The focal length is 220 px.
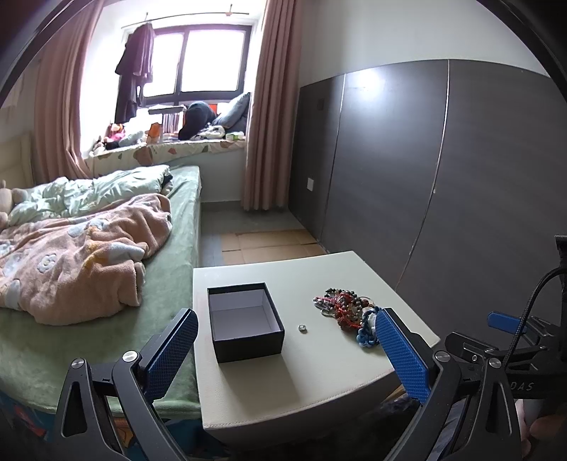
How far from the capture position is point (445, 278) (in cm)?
62.8

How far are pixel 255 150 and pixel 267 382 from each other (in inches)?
65.73

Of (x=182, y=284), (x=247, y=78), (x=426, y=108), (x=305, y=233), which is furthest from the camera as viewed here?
(x=247, y=78)

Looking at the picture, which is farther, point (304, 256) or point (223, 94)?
point (223, 94)

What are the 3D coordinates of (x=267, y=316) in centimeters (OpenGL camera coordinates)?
(-3.2, -12.3, -37.4)

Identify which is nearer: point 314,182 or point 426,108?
point 426,108

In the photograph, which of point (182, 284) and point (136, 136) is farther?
point (136, 136)

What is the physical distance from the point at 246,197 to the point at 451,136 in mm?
1567

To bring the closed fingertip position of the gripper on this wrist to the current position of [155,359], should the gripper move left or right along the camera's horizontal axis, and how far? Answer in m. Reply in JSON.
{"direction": "left", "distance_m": 0.051}

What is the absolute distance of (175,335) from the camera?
83 mm

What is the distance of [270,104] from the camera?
1450 millimetres

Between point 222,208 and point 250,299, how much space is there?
1.664 meters

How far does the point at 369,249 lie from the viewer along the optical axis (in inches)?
41.24

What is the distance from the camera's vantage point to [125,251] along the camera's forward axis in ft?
1.276

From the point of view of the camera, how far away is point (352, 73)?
921 mm

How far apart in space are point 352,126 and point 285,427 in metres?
1.288

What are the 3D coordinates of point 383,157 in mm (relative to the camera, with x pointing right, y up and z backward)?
(452, 409, -878)

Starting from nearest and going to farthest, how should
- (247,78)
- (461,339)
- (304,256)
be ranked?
(461,339) < (304,256) < (247,78)

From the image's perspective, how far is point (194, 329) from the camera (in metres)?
0.100

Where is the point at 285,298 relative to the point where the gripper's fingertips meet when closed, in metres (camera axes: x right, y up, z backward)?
(0.000, -0.071, -0.306)

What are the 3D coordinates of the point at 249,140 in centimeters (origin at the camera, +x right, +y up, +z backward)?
(-28.0, 83.2, -155.8)

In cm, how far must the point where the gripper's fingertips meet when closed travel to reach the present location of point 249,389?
21.3

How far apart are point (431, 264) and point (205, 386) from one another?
0.811 metres

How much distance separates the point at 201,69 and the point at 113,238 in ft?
8.666

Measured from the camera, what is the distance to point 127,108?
1393 mm

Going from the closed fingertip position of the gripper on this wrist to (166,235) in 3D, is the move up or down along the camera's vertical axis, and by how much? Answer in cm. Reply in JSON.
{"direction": "up", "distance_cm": 6.6}

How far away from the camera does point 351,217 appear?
1175 mm
